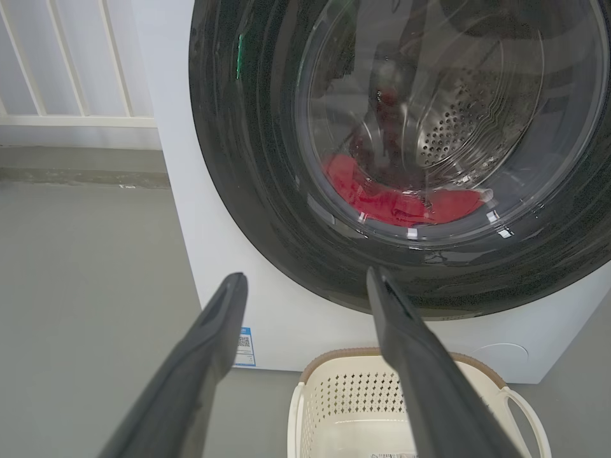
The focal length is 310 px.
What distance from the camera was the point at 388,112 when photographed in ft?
1.118

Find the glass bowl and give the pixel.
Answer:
(400,203)

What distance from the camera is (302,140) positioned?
334 mm

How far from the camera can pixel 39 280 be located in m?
0.728

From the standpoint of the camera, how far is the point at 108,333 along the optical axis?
613 millimetres

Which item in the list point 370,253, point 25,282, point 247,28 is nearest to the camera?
point 247,28

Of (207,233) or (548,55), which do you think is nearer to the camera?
(548,55)

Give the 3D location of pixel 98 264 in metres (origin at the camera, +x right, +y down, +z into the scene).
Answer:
(-0.506, 0.088, 0.777)

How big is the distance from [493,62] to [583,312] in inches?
14.28

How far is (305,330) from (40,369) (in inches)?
18.67

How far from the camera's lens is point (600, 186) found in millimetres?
285

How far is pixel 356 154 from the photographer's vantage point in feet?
1.196

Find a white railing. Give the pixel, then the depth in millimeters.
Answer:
(37, 95), 1048 millimeters

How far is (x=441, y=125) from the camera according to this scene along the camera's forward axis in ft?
1.138

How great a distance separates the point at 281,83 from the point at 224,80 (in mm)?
54

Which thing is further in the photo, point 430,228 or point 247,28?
point 430,228

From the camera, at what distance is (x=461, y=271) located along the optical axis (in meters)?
0.356

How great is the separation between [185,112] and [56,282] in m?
0.665

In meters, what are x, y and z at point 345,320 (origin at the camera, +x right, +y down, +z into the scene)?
(0.057, 0.132, 0.454)
